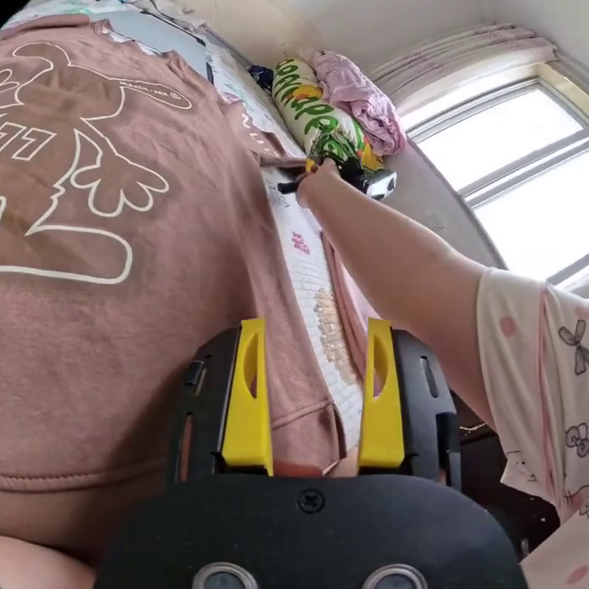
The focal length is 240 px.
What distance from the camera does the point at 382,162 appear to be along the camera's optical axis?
188.1 cm

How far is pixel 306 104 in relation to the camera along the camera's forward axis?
139.6 cm

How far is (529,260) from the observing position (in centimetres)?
136.3

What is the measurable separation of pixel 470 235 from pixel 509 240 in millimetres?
507

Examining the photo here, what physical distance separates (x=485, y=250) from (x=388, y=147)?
3.746 feet

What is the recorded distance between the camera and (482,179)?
1640 mm

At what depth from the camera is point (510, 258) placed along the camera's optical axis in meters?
1.472

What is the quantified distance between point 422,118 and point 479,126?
65.1 cm

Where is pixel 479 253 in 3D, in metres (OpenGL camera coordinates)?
(1.335, 0.329, -1.402)

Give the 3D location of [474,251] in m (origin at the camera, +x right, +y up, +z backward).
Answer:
(1.305, 0.342, -1.426)

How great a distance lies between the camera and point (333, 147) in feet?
4.897

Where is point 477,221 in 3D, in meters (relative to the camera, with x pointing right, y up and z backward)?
(1.366, 0.585, -1.441)

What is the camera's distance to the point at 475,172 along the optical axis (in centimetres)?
170.7

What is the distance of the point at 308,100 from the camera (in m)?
1.412

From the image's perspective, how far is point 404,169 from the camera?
1778 mm
